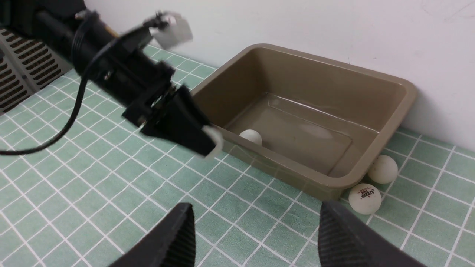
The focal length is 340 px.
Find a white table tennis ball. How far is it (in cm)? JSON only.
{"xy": [365, 195], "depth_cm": 42.5}
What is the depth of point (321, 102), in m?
0.592
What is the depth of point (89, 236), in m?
0.490
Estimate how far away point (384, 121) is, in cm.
53.0
